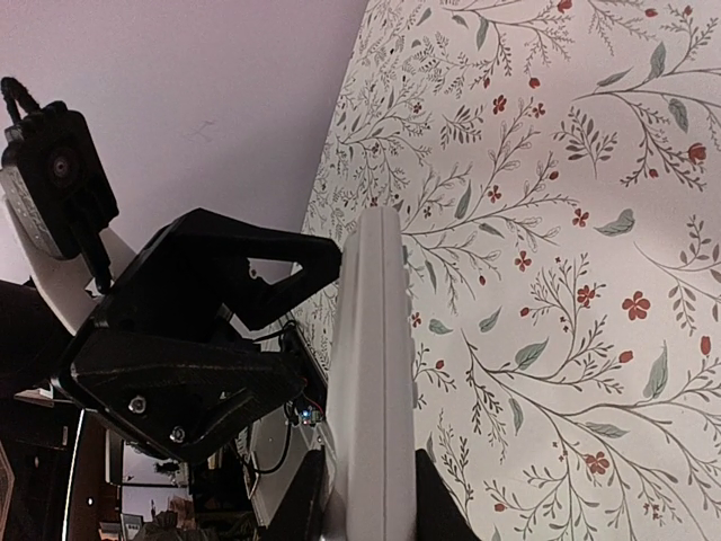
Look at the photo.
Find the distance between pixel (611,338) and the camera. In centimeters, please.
19.0 cm
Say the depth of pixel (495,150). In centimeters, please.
29.1 cm
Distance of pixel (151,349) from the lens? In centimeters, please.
10.8 cm
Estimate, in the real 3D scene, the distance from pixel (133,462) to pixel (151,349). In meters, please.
4.300 m
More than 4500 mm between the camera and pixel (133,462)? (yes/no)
no
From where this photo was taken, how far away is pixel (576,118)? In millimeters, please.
223 mm
